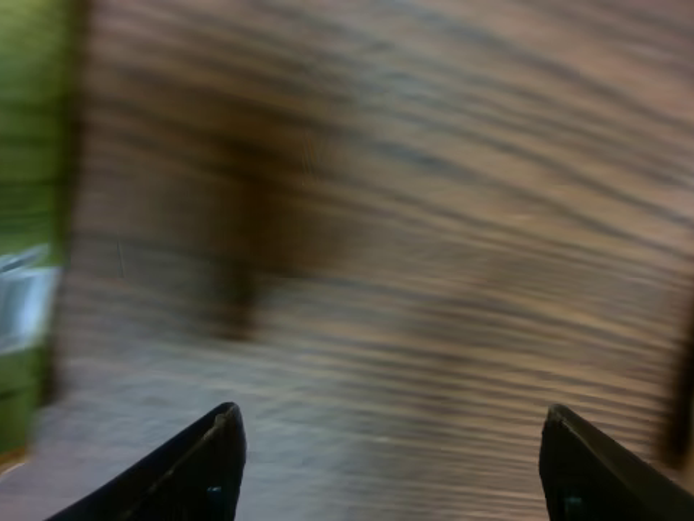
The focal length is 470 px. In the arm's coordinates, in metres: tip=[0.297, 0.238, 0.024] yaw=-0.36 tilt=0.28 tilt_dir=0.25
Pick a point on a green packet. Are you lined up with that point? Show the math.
Green packet: at (0, 38)
Going straight down, the gripper lands at: (363, 359)
Error right in the picture ≈ -0.059 m
Error up in the picture ≈ 0.072 m
Picture right, in the arm's axes = (cos(yaw), sin(yaw)) = (cos(-0.36), sin(-0.36)) = (0.936, -0.352)
Picture up, in the arm's axes = (-sin(yaw), cos(yaw)) = (0.352, 0.936)
Move = error right * picture right + error up * picture up = -0.059 * (0.936, -0.352) + 0.072 * (0.352, 0.936) = (-0.030, 0.088) m
Goal = tip + move = (0.297, 0.238) + (-0.030, 0.088) = (0.267, 0.326) m
Distance to move = sqrt((-0.030)^2 + 0.088^2) = 0.093 m
Lined up (within 0.02 m)? 0.093 >= 0.02, so no
